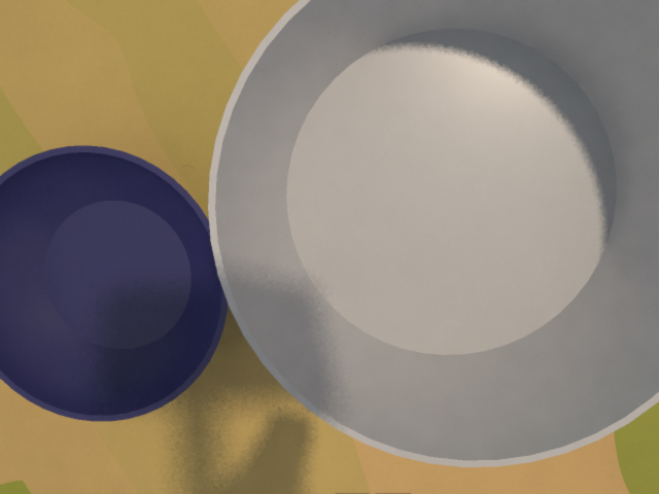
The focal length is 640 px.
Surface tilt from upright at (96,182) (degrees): 45
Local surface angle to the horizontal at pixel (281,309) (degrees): 82
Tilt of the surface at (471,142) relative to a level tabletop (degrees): 0
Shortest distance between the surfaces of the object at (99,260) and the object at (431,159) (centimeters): 1.4
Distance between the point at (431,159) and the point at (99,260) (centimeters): 12.6
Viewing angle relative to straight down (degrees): 9
